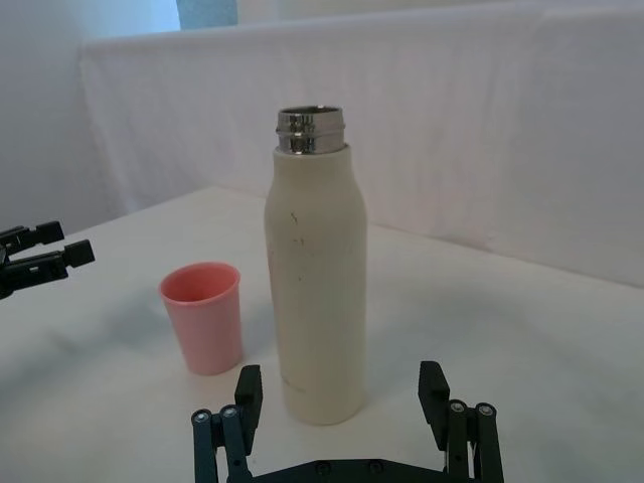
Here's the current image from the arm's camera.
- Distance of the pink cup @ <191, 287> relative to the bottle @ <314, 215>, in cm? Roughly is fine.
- Best guess: 19 centimeters.
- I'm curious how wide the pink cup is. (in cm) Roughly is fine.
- Close to 6 centimeters.
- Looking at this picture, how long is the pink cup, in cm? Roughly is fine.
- Around 10 centimeters, longest side.
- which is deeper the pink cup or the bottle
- The pink cup sits farther back.
